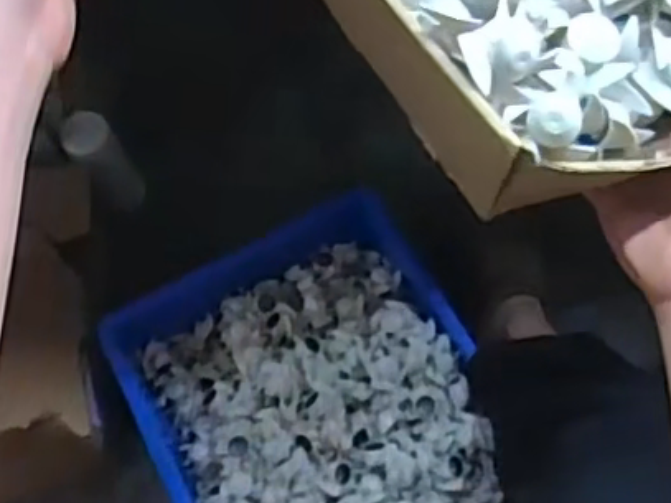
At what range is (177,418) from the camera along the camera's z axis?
1.102 meters

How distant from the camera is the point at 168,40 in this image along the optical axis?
3.956 ft

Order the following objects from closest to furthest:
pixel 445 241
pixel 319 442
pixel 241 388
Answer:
pixel 319 442 → pixel 241 388 → pixel 445 241

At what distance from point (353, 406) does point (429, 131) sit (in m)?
0.589

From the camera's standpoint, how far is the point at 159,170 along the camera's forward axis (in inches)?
49.51

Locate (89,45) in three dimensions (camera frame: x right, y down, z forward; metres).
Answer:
(-0.308, -0.264, 1.211)

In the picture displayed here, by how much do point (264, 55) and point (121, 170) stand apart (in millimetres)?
242

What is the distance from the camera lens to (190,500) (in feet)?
3.328

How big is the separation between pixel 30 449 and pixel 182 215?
13.16 inches

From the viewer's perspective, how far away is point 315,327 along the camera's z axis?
42.39 inches

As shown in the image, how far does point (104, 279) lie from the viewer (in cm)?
126.6

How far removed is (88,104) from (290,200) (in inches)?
11.23

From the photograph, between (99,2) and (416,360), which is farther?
(99,2)

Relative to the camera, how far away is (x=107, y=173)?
4.100ft

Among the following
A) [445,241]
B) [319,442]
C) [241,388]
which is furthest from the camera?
[445,241]

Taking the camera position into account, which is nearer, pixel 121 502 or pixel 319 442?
pixel 319 442

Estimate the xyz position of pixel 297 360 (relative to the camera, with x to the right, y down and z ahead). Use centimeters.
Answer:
(-3.8, 11.7, 104.6)

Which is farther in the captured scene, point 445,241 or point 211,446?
point 445,241

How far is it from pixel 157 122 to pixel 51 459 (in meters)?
0.426

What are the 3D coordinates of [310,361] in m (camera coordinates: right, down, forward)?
(-0.024, 0.119, 1.039)

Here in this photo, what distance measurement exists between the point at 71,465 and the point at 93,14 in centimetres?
54.6

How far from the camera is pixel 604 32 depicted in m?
0.414

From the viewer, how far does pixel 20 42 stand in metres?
0.387
